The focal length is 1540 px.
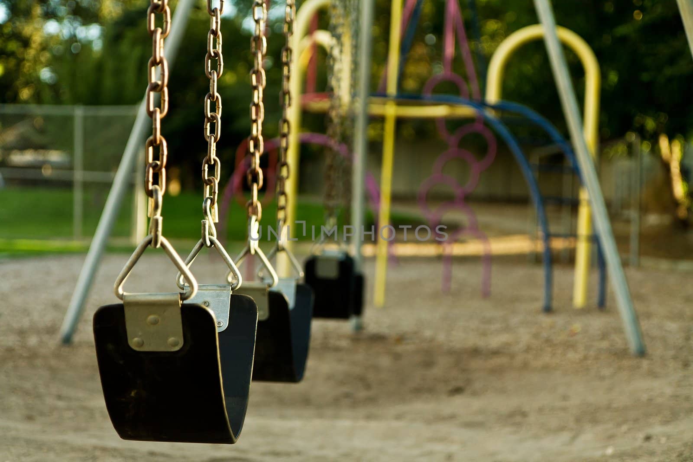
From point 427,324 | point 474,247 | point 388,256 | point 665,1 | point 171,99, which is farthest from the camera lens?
point 171,99

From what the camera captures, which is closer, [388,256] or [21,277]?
[21,277]

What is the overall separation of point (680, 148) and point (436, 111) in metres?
10.1

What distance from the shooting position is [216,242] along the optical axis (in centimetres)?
317

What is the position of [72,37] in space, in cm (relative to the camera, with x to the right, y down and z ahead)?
(-998, -705, 5609)

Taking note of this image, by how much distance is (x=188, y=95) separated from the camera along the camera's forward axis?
167ft

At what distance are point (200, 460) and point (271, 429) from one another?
3.52ft

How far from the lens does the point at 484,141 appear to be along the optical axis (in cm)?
4950

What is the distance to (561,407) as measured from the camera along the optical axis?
24.1 ft

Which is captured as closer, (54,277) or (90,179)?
(54,277)

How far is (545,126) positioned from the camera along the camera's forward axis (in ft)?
42.2

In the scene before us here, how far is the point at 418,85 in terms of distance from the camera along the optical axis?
46.5 m

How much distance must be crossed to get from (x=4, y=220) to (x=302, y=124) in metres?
24.2

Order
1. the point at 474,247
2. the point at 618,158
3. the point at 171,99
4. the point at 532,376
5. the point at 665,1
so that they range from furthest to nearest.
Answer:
1. the point at 171,99
2. the point at 618,158
3. the point at 474,247
4. the point at 665,1
5. the point at 532,376

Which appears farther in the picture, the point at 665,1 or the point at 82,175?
the point at 82,175

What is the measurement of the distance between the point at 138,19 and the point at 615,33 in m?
36.1

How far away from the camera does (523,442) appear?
6.18m

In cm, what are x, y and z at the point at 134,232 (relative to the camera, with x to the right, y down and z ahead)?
(-321, 2, 2325)

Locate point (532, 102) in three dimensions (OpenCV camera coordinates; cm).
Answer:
(273, -189, 2264)

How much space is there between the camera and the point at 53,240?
2352 centimetres

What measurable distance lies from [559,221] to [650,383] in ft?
92.7

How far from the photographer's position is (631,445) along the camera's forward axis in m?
5.73

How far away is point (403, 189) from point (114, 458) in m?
51.5
